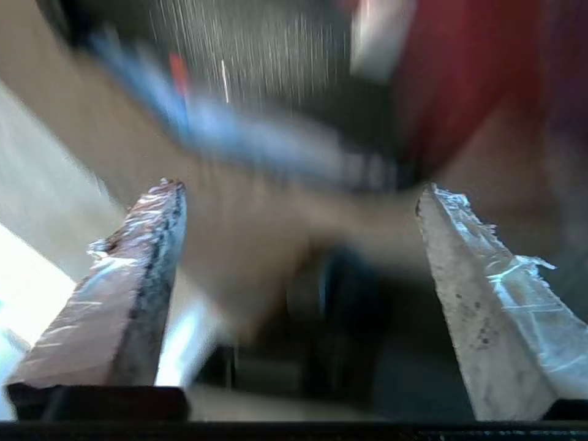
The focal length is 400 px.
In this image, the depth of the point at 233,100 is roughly 455 mm.
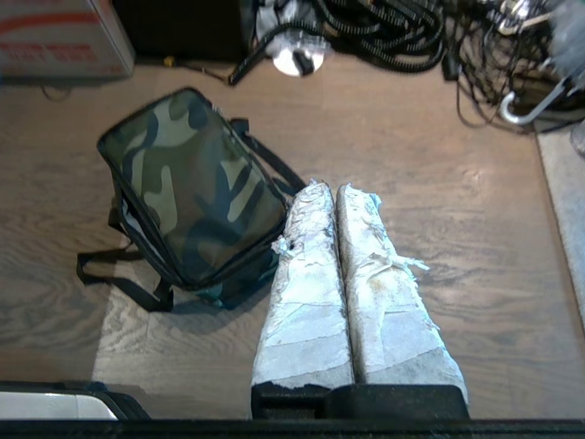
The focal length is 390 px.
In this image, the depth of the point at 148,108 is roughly 652 mm.
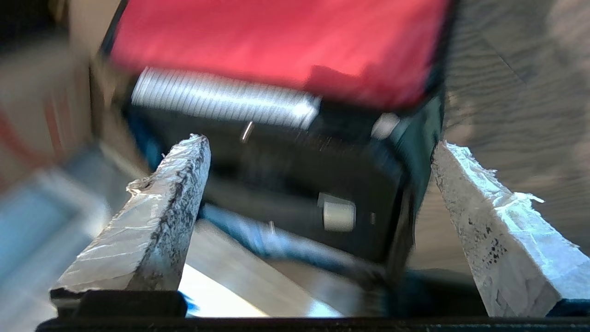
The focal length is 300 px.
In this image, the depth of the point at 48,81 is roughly 476 mm.
